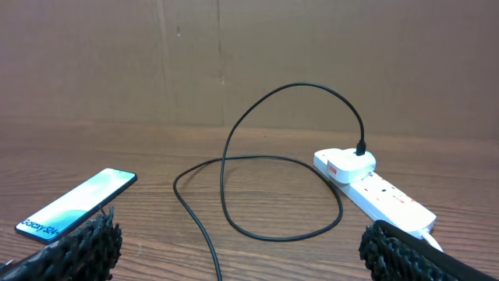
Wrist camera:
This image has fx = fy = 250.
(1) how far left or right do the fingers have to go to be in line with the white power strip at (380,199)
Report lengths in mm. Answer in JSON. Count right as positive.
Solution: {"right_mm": 178}
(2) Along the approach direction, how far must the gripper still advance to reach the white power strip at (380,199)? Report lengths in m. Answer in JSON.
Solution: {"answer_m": 0.205}
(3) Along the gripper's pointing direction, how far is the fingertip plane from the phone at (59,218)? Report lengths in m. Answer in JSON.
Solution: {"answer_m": 0.198}
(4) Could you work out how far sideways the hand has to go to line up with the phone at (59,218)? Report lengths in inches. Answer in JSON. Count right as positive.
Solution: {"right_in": -10.3}
